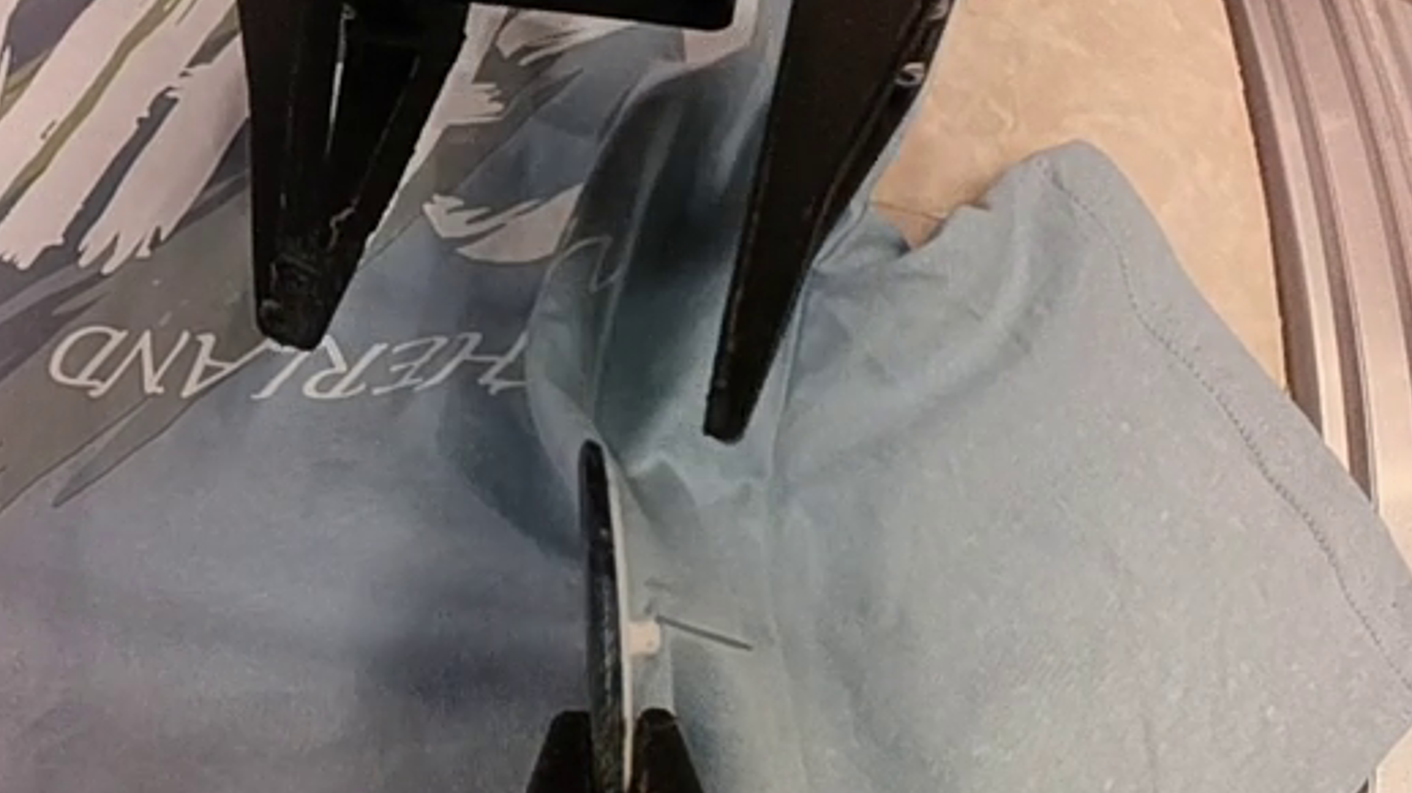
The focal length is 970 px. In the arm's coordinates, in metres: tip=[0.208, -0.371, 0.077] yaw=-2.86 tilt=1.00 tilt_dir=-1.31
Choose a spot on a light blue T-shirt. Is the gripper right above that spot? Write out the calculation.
Light blue T-shirt: pixel (1031, 434)
Spot straight below the gripper: (595, 767)
Offset right in the image ≈ 0.090 m
Offset up in the image ≈ 0.060 m
Image right, in the arm's axes = (cos(yaw), sin(yaw)) = (cos(-2.86), sin(-2.86)) = (-0.961, -0.278)
Image up, in the arm's axes = (-sin(yaw), cos(yaw)) = (0.278, -0.961)
Move = offset right * image right + offset up * image up = 0.090 * (-0.961, -0.278) + 0.060 * (0.278, -0.961) = (-0.070, -0.083) m
Target = tip + move = (0.208, -0.371) + (-0.070, -0.083) = (0.138, -0.454) m
Distance to move = sqrt((-0.070)^2 + (-0.083)^2) = 0.109 m
Lined up (within 0.02 m)? 0.109 >= 0.02, so no
